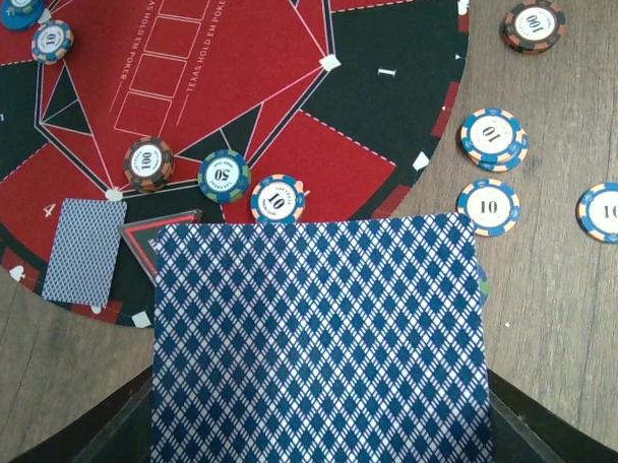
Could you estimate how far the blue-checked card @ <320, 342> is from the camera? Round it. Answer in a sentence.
It's 3 inches away.
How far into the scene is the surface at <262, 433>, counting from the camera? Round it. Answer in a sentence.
The surface at <262, 433> sits about 3 inches away.
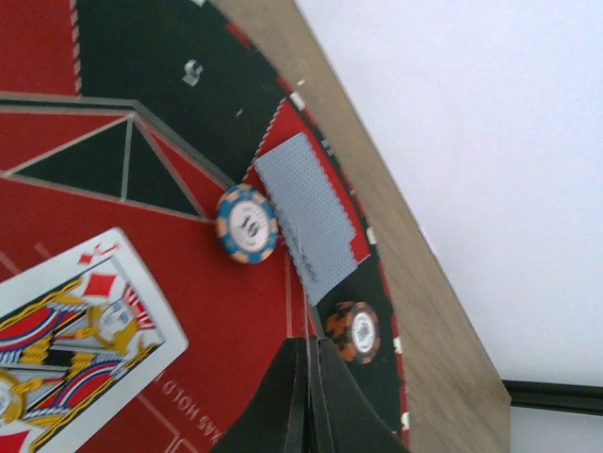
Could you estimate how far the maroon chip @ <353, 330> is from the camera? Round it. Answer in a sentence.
It's 9 inches away.
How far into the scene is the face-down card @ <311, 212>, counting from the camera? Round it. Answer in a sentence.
The face-down card @ <311, 212> sits about 9 inches away.
